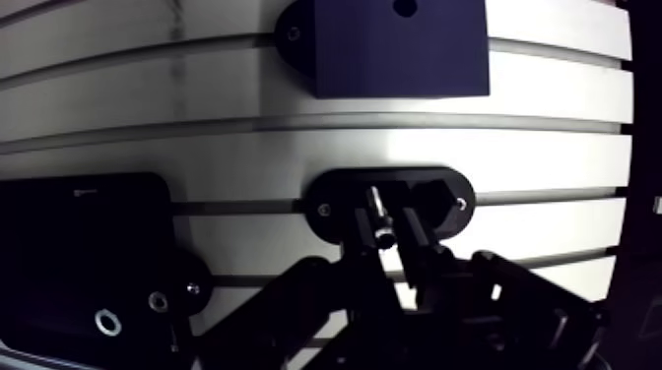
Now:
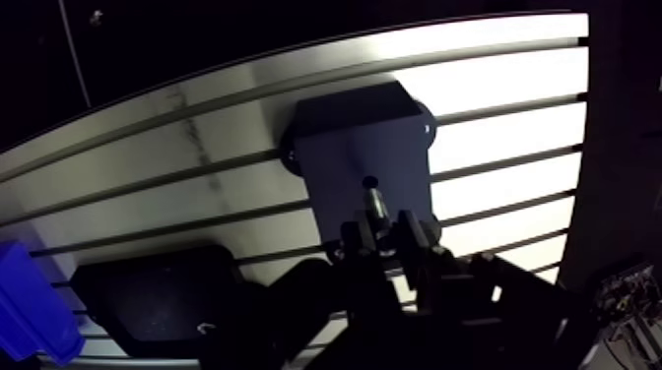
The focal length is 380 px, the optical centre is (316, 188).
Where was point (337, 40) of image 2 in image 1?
out of view
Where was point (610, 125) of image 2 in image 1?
hidden
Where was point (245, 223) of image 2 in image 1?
[202, 144]
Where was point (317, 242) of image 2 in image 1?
[295, 195]
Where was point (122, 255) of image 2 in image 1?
[34, 173]
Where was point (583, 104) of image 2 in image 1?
[632, 75]
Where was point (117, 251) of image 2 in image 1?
[30, 165]
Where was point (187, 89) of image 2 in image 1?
out of view
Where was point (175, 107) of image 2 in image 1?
out of view
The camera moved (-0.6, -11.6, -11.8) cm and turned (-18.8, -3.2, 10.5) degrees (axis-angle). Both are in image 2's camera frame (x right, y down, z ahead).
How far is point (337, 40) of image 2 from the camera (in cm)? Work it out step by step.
In image 1: out of view, so can't triangulate
Estimated depth: about 24.5 cm
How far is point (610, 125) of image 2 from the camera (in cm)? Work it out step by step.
In image 1: hidden, so can't triangulate
Estimated depth: about 128.0 cm
